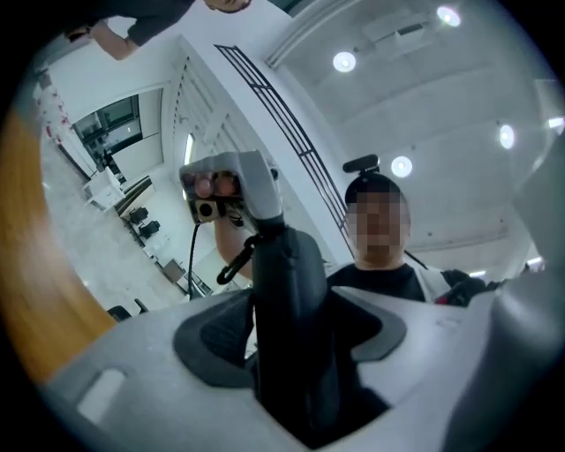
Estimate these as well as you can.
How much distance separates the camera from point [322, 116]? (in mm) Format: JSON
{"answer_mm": 2723}
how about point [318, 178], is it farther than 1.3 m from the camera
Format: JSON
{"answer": true}
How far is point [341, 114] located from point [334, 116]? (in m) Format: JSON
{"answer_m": 0.184}
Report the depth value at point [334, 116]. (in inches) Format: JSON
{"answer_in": 103.3}
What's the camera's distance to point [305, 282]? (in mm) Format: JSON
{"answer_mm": 96}
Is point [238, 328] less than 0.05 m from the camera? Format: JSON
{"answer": false}
